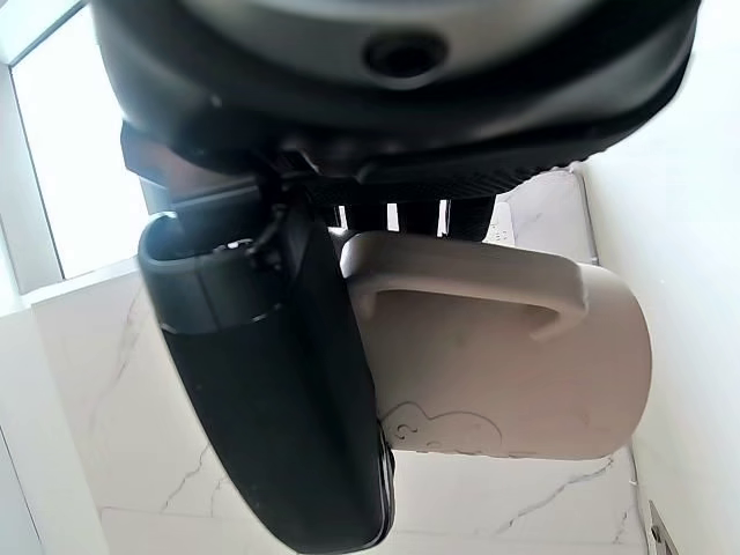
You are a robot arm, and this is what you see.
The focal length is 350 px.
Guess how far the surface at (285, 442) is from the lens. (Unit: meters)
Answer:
0.069 m.
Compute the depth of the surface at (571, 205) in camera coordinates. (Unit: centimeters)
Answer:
66.7 cm.
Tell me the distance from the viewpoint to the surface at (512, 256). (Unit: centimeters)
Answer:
8.9 cm.
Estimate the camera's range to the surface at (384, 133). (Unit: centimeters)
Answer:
5.3 cm.
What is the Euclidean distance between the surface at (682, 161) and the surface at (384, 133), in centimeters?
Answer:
37.5 cm.
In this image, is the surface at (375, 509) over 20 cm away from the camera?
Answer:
Nope.
